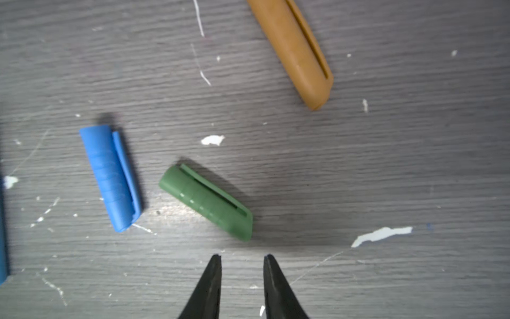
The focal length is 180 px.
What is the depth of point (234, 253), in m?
0.116
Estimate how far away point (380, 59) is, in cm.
8.6
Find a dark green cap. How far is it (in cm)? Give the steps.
Position in the image: (206, 202)
Endpoints: (166, 171), (252, 229)
Span in pixels = √((252 - 166)² + (229 - 171)²) = 104 px
Actual span ≈ 5.7 cm
Distance = focal length · actual span / span in pixels = 180 · 5.7 / 104 = 9.9 cm
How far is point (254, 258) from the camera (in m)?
0.115
